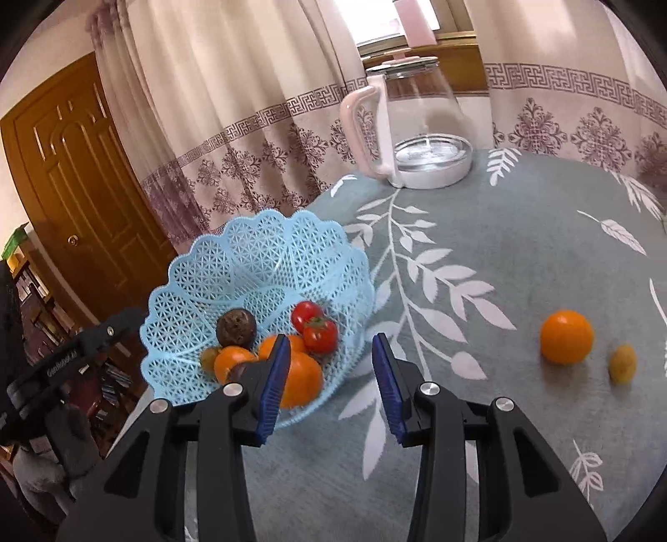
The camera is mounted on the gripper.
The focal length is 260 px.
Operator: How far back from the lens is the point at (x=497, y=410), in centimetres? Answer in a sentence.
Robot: From where the picture was taken, the point at (x=497, y=410) is about 6.0cm away.
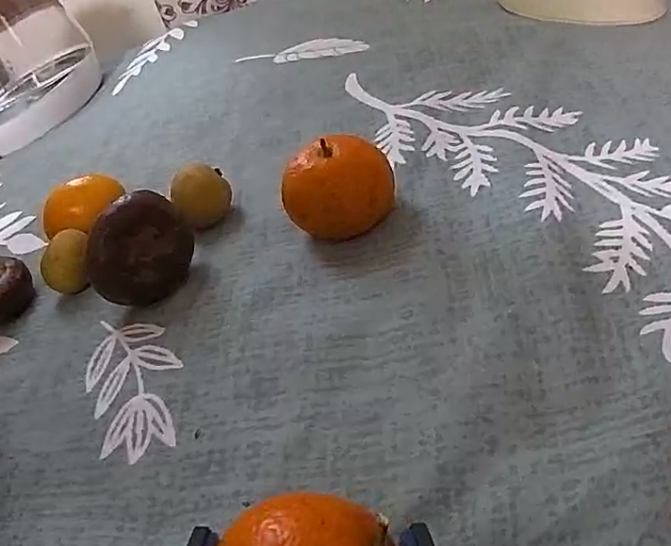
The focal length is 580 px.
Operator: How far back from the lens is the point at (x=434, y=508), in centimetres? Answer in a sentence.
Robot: From where the picture was taken, the point at (x=434, y=508) is about 12.3cm away.
